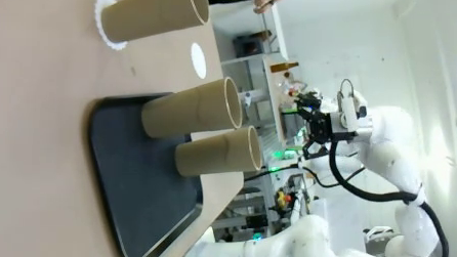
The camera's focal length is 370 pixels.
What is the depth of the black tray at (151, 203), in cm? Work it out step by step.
Physical span ≈ 26.0 cm
Edges: (129, 97), (164, 250)
Apparent span = sqrt((164 - 129)^2 + (250 - 97)^2) = 157 px
Depth = focal length * physical span / apparent span = 370 * 26.0 / 157 = 61.3 cm
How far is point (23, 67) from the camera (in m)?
0.372
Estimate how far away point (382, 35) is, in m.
4.962
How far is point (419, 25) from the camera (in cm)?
423.0
